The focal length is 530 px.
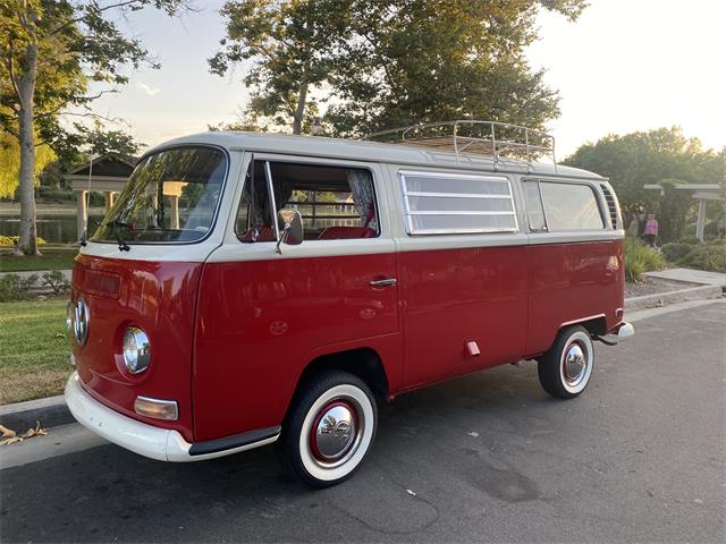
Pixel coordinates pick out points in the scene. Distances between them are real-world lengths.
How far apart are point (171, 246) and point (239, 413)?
984mm

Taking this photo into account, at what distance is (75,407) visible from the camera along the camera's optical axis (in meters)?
3.24

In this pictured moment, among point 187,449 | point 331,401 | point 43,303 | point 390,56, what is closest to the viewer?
point 187,449

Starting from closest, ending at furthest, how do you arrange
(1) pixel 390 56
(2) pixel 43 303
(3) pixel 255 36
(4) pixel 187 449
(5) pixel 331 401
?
(4) pixel 187 449 < (5) pixel 331 401 < (2) pixel 43 303 < (1) pixel 390 56 < (3) pixel 255 36

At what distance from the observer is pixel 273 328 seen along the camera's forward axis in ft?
9.86

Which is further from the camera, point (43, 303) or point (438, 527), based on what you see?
point (43, 303)

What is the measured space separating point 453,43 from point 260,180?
11.6 m

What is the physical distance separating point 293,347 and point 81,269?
5.05ft

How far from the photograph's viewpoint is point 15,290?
974 cm

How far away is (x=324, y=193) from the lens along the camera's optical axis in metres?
4.85

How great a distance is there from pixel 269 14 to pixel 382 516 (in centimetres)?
1715

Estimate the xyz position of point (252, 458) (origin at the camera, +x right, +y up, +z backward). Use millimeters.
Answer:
(-798, -1346, -3834)

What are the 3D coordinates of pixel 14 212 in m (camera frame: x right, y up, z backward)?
(-42.11, 7.19, -64.19)

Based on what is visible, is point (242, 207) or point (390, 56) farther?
point (390, 56)

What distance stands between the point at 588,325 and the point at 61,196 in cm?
7536

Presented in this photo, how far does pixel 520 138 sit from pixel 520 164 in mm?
8760

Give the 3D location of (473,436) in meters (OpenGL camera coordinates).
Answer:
(0.90, -1.35, -4.35)

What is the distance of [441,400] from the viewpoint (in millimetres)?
5199

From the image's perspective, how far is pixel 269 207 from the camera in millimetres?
3240

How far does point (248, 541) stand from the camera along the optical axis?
284 cm

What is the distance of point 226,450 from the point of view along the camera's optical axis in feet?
9.42

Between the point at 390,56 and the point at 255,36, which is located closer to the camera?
the point at 390,56

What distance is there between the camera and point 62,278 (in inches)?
421
